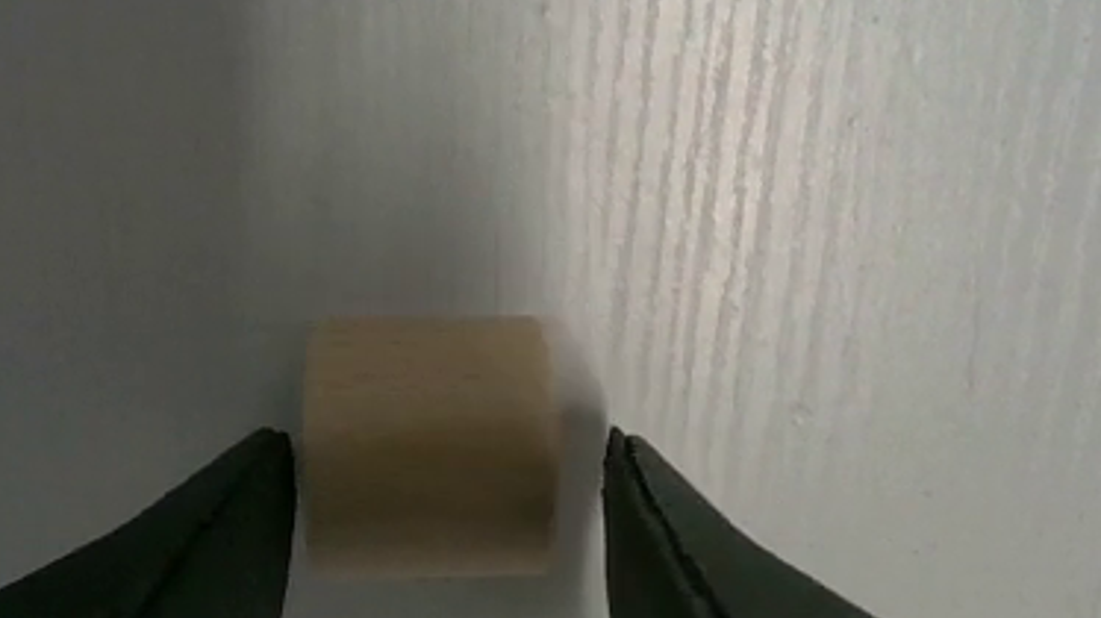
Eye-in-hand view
Determine the physical width of the pale beige wooden cube. I need it in centimeters. Answer: 2.9 cm.
Please compute the straight-line distance between the pale beige wooden cube at (425, 419) and the white table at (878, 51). I need it in centimeters. Answer: 7.3 cm.
